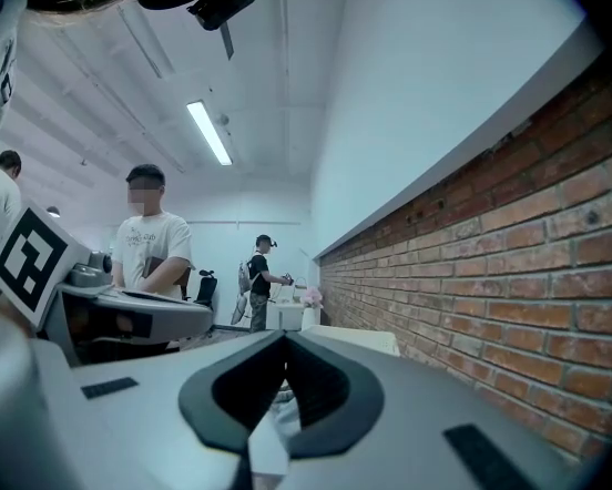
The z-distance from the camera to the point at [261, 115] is 197 cm.
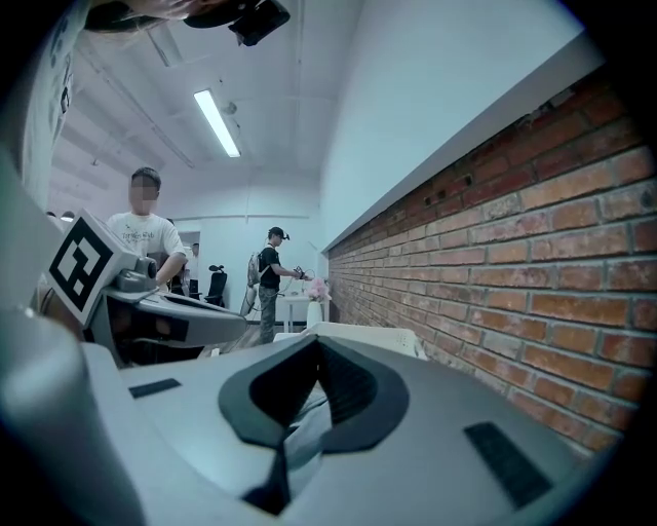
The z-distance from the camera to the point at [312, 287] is 71 cm.
